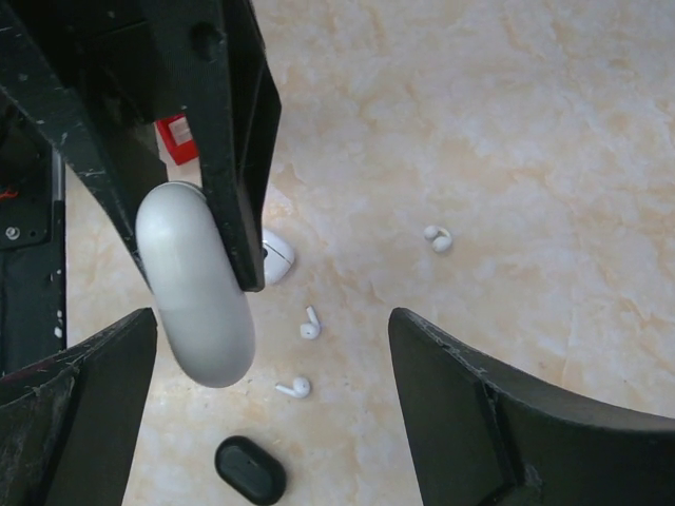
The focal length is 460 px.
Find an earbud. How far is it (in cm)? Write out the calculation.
Location: (299, 390)
Edges: (275, 387), (310, 387)
Apparent span = 310 - 275 = 35 px
Actual span ≈ 3.2 cm
Distance from the camera = focal length × actual span / apparent span = 460 × 3.2 / 35 = 42.1 cm
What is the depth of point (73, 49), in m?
0.135
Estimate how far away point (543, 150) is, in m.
0.460
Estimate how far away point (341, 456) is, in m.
0.396
